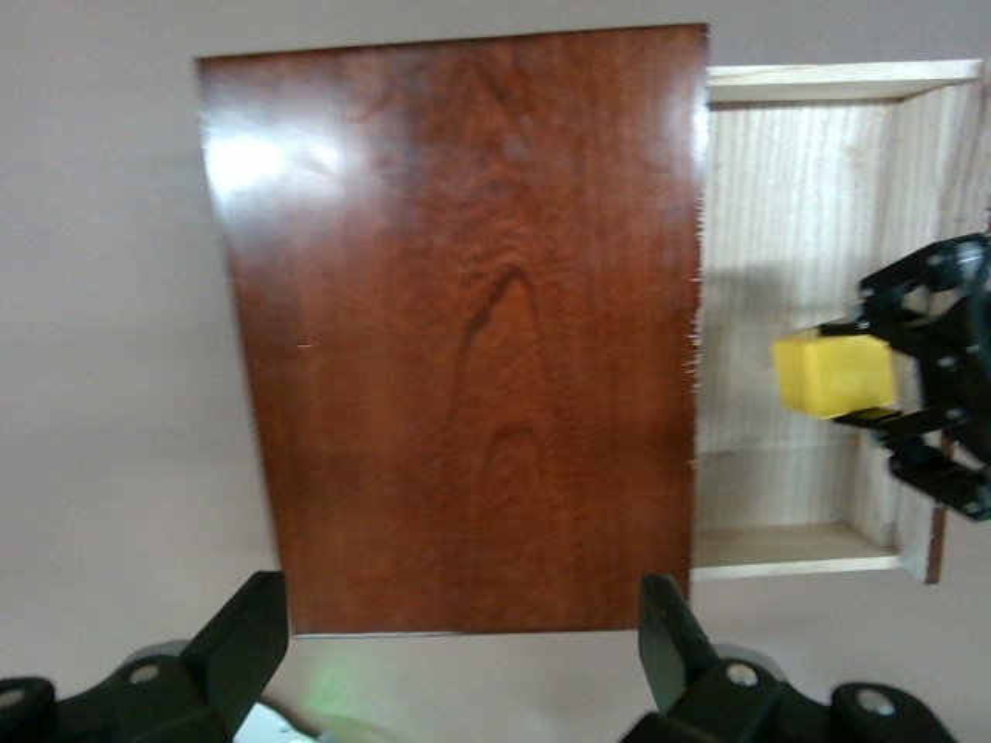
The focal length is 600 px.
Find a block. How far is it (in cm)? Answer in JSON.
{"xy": [832, 375], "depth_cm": 37.2}
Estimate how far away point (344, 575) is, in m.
0.377
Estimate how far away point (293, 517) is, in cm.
36.8
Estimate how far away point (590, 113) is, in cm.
30.1
